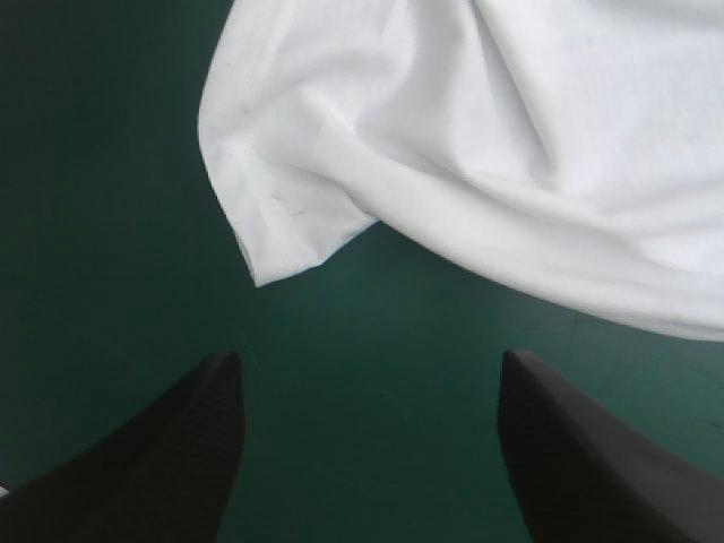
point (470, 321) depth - 9.0 inches
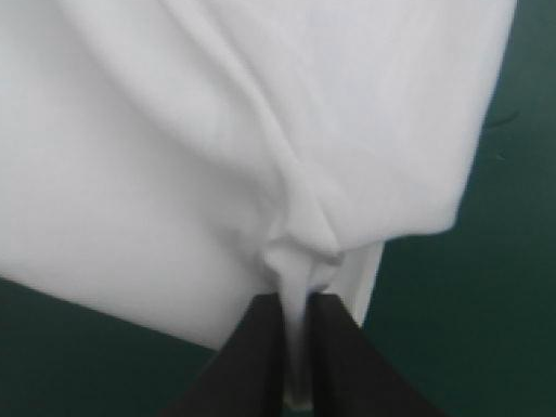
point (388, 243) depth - 6.8 inches
